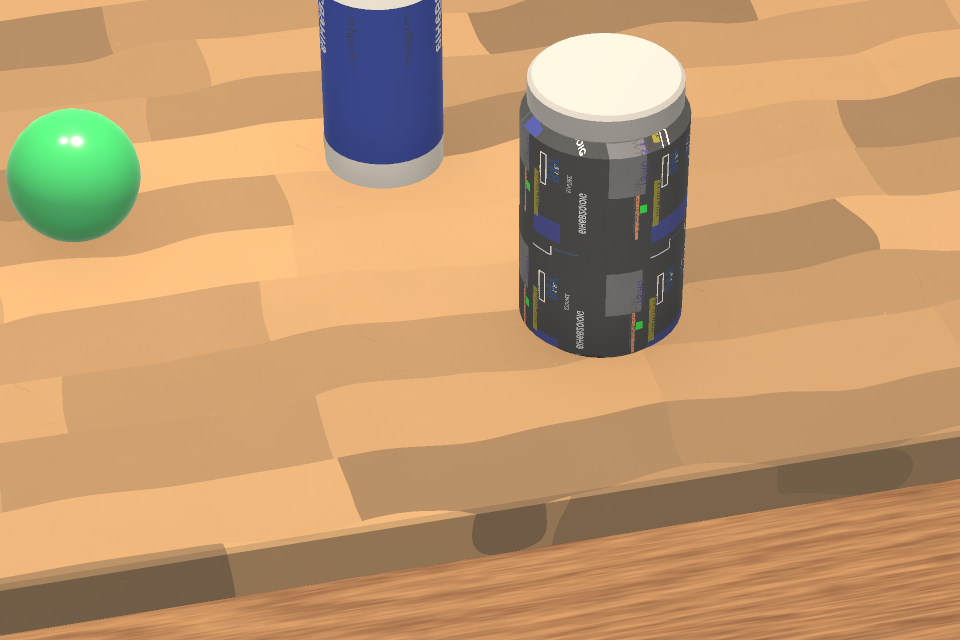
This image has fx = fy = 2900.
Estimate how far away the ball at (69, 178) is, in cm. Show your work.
Physical size: about 6.5 cm
Opposite edges: (26, 222), (120, 128)
Size in the image = sqrt((120 - 26)^2 + (222 - 128)^2) = 133 px
Depth = focal length * physical size / size in the image = 2900 * 6.5 / 133 = 141.7 cm
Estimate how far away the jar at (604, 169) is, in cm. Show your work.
Physical size: about 15.1 cm
Opposite edges: (600, 357), (607, 33)
Size in the image = sqrt((607 - 600)^2 + (357 - 33)^2) = 324 px
Depth = focal length * physical size / size in the image = 2900 * 15.1 / 324 = 135.2 cm
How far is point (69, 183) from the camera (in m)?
1.398
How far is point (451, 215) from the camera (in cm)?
145.8
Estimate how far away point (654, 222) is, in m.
1.320
